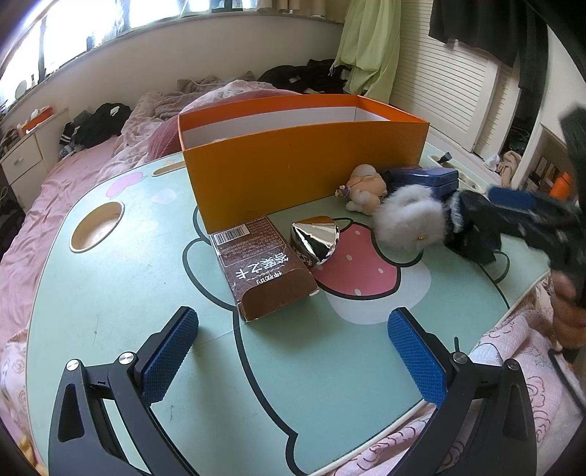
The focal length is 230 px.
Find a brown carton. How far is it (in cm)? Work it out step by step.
Position in the image: (263, 271)
Edges: (226, 279), (294, 252)
Span in pixels = sqrt((294 - 226)^2 + (279 - 252)^2) = 73 px
Actual span ≈ 3.9 cm
Distance from the camera = focal length * actual span / span in pixels = 230 * 3.9 / 73 = 12.3 cm
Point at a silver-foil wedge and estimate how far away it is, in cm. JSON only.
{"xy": [317, 241], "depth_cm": 12.5}
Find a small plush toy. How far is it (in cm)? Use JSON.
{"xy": [365, 187], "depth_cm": 16.0}
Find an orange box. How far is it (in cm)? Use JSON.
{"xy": [303, 161], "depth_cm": 15.4}
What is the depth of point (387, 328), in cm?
11.1
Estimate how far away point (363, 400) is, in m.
0.086
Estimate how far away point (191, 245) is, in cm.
15.3
